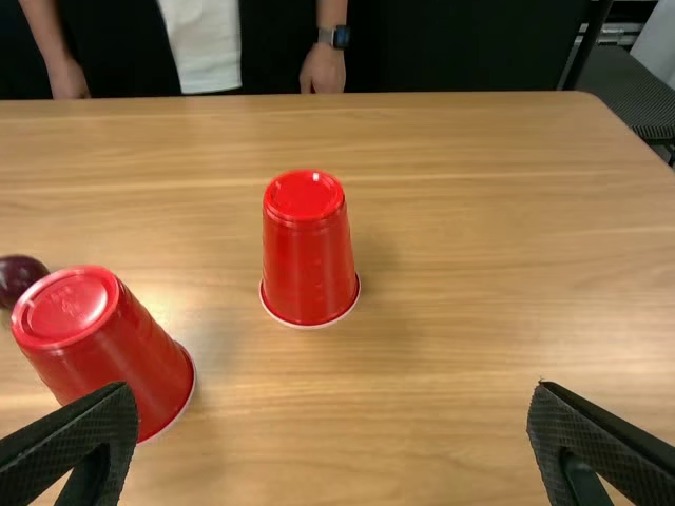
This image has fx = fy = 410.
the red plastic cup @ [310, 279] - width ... 0.073 metres
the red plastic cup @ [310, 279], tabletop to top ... 0.115 metres
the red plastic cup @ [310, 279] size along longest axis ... 0.137 metres
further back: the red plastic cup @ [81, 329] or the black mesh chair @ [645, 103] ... the black mesh chair
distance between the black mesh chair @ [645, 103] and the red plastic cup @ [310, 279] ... 1.823 metres
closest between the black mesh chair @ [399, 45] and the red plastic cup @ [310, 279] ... the red plastic cup
